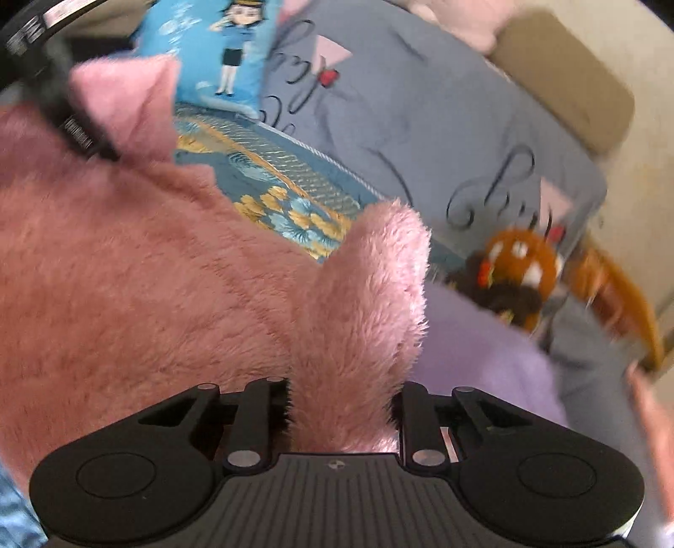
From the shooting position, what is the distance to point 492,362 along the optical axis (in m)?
0.254

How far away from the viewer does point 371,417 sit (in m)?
0.088

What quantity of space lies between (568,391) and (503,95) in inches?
21.60

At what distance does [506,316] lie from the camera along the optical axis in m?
0.412

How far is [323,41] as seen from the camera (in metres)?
0.522

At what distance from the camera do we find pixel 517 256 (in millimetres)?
441

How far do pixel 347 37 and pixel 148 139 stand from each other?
547 millimetres

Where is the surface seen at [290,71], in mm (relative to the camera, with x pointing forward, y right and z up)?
(558, -99, 499)

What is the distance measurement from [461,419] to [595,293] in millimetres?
617

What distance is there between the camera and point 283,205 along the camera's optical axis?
16.10 inches

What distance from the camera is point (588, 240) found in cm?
49.3

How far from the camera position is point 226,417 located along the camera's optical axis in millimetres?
80

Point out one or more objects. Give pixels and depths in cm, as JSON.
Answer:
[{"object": "grey-blue quilt", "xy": [421, 126], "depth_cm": 53.0}, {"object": "lilac folded cloth", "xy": [484, 358], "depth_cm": 25.5}]

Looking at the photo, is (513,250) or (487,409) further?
(513,250)

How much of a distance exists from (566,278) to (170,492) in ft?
2.207

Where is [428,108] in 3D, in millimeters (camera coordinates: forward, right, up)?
(516, 179, 368)

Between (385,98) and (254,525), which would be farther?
(385,98)
